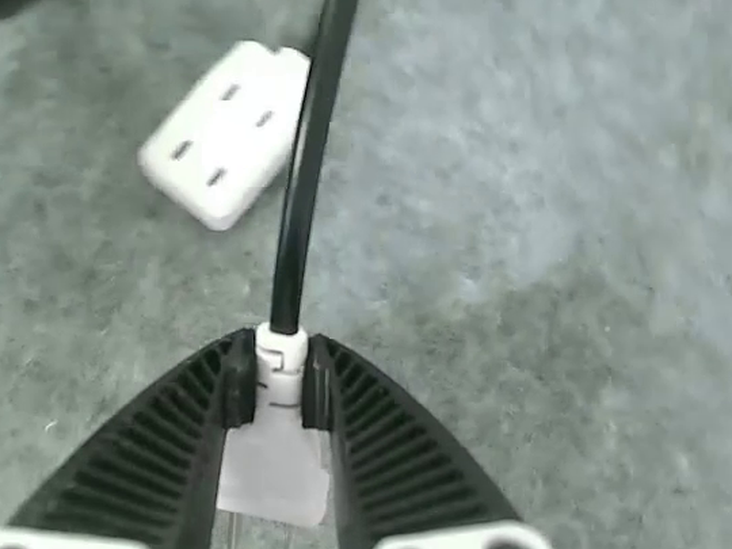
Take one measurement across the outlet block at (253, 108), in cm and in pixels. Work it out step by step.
Real size: about 5.9 cm
Endpoints: (175, 200), (301, 53)
Size in the image = sqrt((301 - 175)^2 + (200 - 53)^2) = 194 px
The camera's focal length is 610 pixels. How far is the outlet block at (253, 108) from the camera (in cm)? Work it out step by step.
Depth = focal length * real size / size in the image = 610 * 5.9 / 194 = 18.6 cm
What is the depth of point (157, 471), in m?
0.090
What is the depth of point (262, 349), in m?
0.124
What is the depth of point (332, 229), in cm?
19.6
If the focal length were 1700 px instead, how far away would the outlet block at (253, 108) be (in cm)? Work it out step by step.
Depth = focal length * real size / size in the image = 1700 * 5.9 / 194 = 51.7 cm
